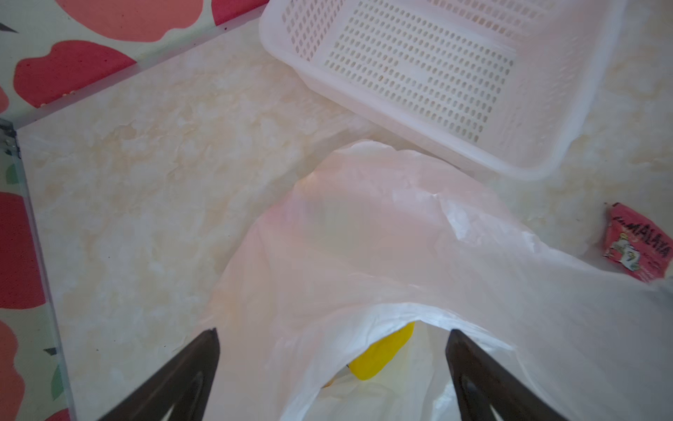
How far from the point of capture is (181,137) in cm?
37.4

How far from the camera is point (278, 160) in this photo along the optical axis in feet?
1.182

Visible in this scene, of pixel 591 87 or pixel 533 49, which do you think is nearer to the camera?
pixel 591 87

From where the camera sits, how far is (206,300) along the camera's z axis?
1.091 ft

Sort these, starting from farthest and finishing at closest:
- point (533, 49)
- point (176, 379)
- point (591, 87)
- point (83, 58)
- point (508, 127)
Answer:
point (83, 58), point (533, 49), point (508, 127), point (591, 87), point (176, 379)

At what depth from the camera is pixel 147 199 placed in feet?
1.182

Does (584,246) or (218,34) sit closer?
(584,246)

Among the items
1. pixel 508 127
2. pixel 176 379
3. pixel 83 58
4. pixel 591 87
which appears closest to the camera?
pixel 176 379

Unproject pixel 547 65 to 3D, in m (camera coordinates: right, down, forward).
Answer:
(0.283, -0.171, 0.308)

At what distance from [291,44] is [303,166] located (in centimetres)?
15.1

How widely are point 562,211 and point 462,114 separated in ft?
0.609

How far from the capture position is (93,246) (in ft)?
1.158

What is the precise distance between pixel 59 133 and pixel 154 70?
0.589 ft

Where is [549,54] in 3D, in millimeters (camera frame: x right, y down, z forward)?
(292, -189, 315)

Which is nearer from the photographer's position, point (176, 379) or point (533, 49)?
point (176, 379)

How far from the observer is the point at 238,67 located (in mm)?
388

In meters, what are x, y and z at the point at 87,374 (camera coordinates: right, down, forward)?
(-0.337, 0.217, 0.325)

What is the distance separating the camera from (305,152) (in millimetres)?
360

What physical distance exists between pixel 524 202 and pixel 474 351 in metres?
0.347

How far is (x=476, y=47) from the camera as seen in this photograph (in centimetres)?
36.7

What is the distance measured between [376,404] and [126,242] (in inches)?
16.15

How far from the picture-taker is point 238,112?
376mm

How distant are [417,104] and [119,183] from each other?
18.64 inches
